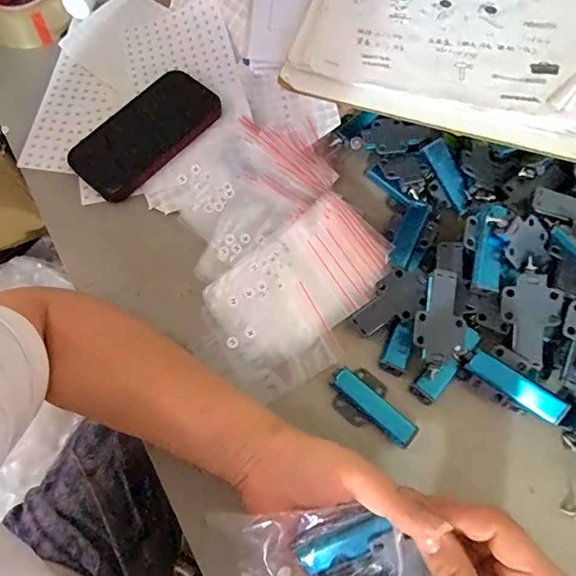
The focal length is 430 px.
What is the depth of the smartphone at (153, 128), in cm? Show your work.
Edge pixels: (86, 183), (201, 83)
True size across the line of sight ≈ 16.0 cm
Apparent size = sqrt((201 - 86)^2 + (183 - 83)^2) = 152 px
Distance from the camera = focal length * true size / apparent size = 430 * 16.0 / 152 = 45.3 cm
